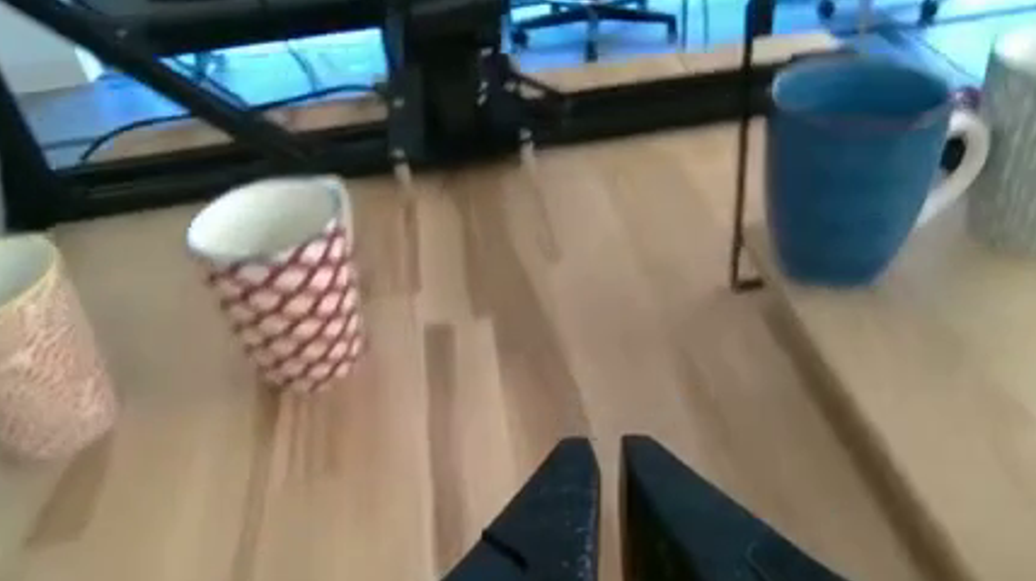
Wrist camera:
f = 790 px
Prompt: Which side of the red-patterned mug at (255, 223), left or right from the camera's view, is farther from the blue mug at (862, 163) for a hand to reach in?
Response: left

Prompt: Would the red-patterned mug at (255, 223) be cut away before the middle if you cropped the photo bit by bit from its left side?
Response: yes

